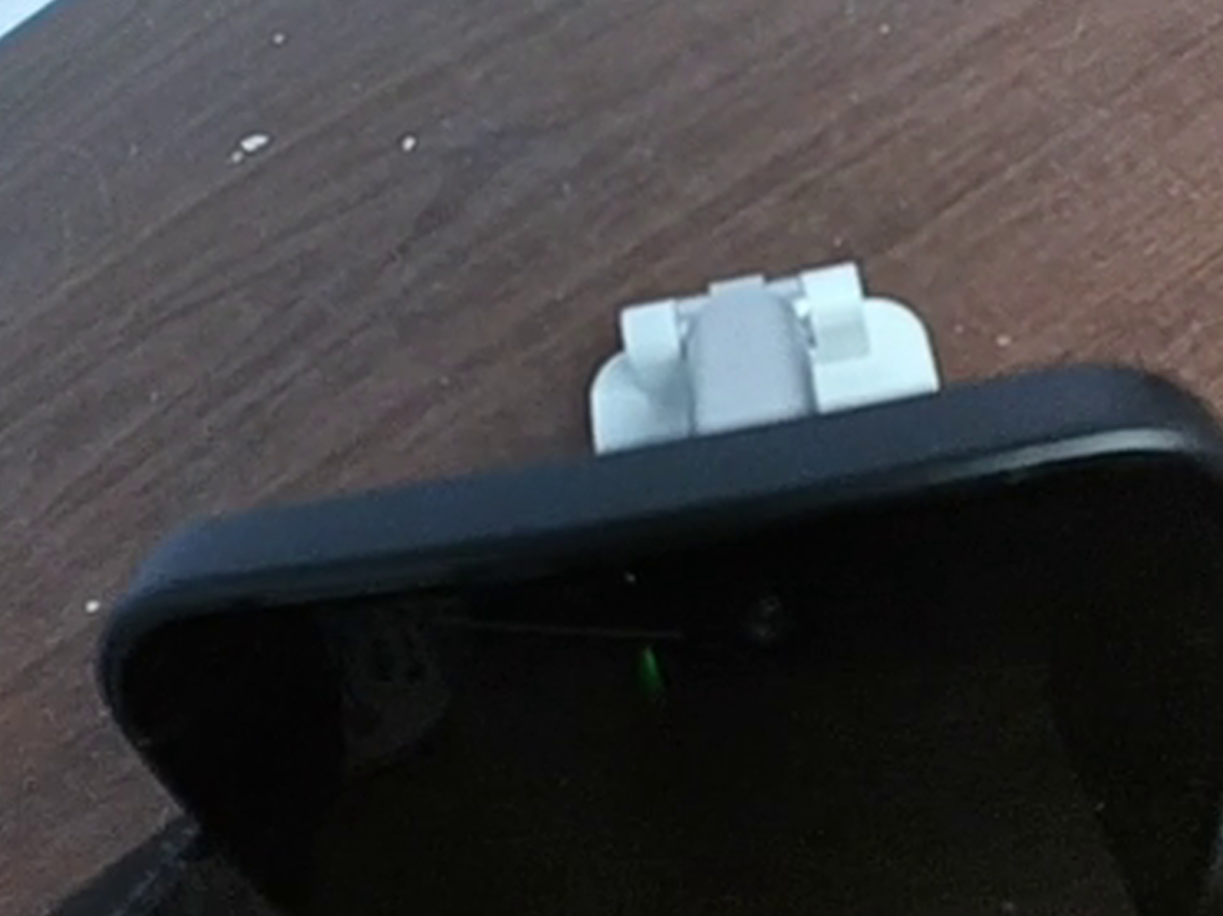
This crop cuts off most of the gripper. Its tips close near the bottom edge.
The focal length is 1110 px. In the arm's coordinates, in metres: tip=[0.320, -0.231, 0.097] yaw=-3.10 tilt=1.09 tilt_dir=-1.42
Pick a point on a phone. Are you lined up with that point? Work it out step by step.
Phone: at (809, 739)
Where the gripper would land if lowered straight down: (723, 885)
Gap right in the picture ~ 0.013 m
Gap up in the picture ~ 0.003 m
Picture right, in the arm's axes = (cos(yaw), sin(yaw)) = (cos(-3.10), sin(-3.10)) = (-0.999, -0.042)
Picture up, in the arm's axes = (-sin(yaw), cos(yaw)) = (0.042, -0.999)
Move = gap right * picture right + gap up * picture up = 0.013 * (-0.999, -0.042) + 0.003 * (0.042, -0.999) = (-0.013, -0.004) m
Target = tip + move = (0.320, -0.231) + (-0.013, -0.004) = (0.307, -0.235) m
Distance to move = sqrt((-0.013)**2 + (-0.004)**2) = 0.014 m
Lined up (within 0.02 m)? 0.014 < 0.02, so yes
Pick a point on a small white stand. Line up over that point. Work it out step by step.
Small white stand: at (753, 350)
Where the gripper would land if lowered straight down: (723, 885)
Gap right in the picture ~ -0.004 m
Gap up in the picture ~ 0.094 m
Picture right, in the arm's axes = (cos(yaw), sin(yaw)) = (cos(-3.10), sin(-3.10)) = (-0.999, -0.042)
Picture up, in the arm's axes = (-sin(yaw), cos(yaw)) = (0.042, -0.999)
Move = gap right * picture right + gap up * picture up = -0.004 * (-0.999, -0.042) + 0.094 * (0.042, -0.999) = (0.008, -0.094) m
Target = tip + move = (0.320, -0.231) + (0.008, -0.094) = (0.328, -0.325) m
Distance to move = sqrt(0.008**2 + (-0.094)**2) = 0.094 m
Lined up before the move (within 0.02 m)? 0.094 >= 0.02, so no
